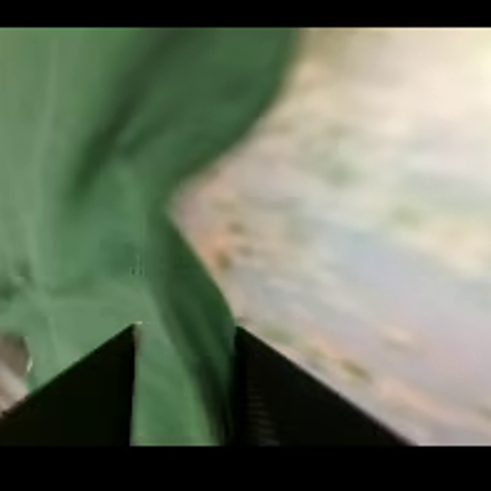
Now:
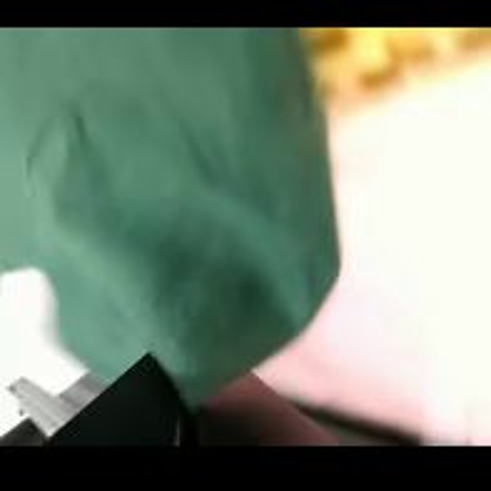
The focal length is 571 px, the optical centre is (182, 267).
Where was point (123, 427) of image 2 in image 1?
on the gripper
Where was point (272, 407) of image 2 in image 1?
on the gripper
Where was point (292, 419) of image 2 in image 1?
on the gripper
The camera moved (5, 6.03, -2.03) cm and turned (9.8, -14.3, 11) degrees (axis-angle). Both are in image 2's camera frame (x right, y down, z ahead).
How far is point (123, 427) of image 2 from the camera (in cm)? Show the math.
Same point in image 1: it moves with the camera, so can't triangulate
Depth by eye ≈ 12.9 cm
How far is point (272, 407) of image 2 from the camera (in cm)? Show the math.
Same point in image 1: it moves with the camera, so can't triangulate
Depth by eye ≈ 14.0 cm
